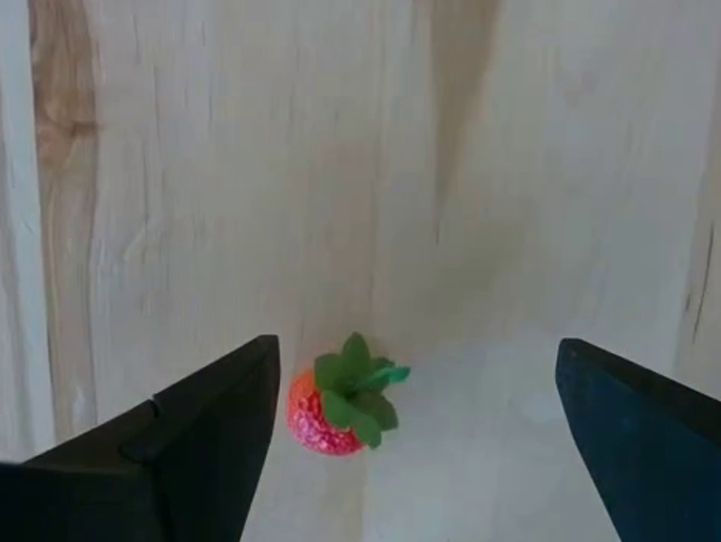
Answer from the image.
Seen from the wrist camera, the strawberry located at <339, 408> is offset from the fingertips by 0.018 m left.
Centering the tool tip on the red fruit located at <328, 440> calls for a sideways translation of 0.021 m left.
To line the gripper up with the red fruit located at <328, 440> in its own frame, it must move 0.025 m down.
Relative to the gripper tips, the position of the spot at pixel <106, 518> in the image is lower.
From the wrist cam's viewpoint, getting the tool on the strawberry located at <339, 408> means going down.
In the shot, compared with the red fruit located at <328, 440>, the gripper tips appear higher.
